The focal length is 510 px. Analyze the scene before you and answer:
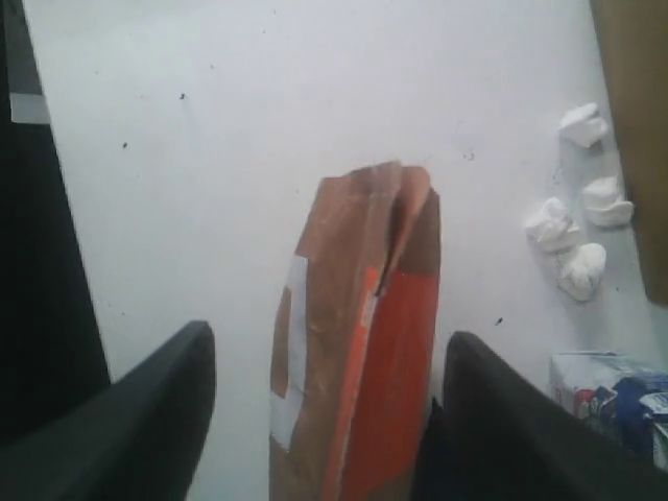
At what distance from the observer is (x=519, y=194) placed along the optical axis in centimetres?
28.6

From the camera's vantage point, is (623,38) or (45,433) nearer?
(45,433)

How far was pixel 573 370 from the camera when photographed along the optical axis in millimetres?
253

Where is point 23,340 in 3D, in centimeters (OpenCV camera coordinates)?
(-17.4, 6.4, 29.2)

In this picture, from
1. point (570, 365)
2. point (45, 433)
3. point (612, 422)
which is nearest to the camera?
point (45, 433)

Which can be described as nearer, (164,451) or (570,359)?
(164,451)

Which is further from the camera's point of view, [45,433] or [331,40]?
[331,40]

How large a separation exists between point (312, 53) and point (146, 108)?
101mm

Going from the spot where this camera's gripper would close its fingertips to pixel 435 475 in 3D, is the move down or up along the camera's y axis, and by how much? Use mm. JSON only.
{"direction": "down", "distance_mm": 93}

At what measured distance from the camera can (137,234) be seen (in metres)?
0.292

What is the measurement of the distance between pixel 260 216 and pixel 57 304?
0.410 ft

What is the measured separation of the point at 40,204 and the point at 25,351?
0.274 feet

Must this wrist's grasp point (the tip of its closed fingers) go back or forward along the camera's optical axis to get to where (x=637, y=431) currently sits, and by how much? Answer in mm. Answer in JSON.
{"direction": "forward", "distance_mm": 71}

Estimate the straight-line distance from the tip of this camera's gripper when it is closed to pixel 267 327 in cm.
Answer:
17.0

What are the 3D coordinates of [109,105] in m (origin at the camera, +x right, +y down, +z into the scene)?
(-0.129, -0.070, 0.299)

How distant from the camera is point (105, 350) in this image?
287mm

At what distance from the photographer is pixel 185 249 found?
0.291m

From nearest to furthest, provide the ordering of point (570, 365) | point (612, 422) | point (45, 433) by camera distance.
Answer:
point (45, 433) < point (612, 422) < point (570, 365)

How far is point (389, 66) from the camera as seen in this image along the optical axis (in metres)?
0.296

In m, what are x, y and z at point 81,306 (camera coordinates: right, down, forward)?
(-0.142, 0.045, 0.294)

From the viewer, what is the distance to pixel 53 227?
297 millimetres

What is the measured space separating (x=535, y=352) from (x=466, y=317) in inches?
1.61

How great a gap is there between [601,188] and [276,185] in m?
0.178

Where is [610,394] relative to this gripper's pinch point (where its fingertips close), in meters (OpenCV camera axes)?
(0.115, 0.036, 0.093)

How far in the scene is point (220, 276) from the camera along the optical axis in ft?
0.947

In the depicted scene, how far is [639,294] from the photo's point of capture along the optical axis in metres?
0.280

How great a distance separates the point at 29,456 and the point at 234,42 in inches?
10.72
